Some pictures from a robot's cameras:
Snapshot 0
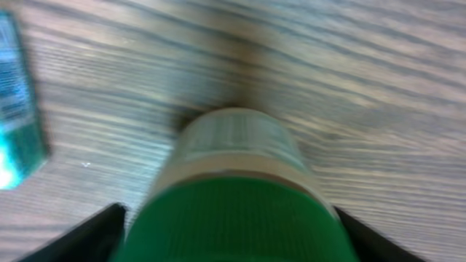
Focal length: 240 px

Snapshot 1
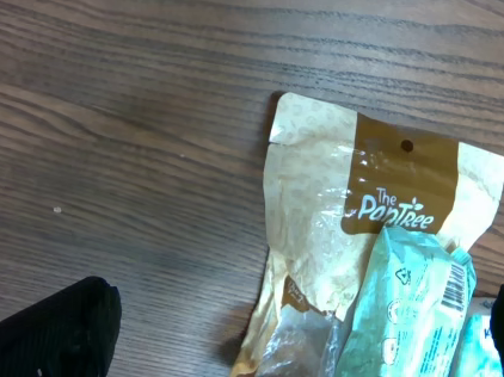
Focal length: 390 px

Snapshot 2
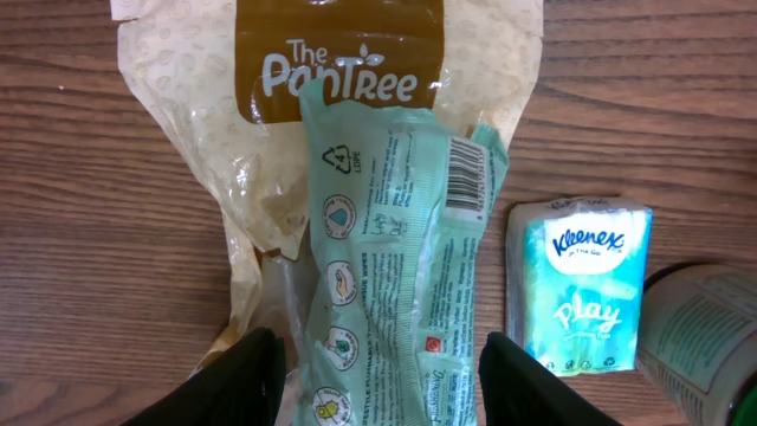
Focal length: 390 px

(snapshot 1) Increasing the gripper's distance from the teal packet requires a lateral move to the left.
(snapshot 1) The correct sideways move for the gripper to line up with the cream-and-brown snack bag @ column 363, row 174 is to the right.
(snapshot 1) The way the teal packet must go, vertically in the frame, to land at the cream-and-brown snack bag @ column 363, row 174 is up.
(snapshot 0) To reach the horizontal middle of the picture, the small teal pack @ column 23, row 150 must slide right.
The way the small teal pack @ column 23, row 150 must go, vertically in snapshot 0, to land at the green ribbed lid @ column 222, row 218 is down.
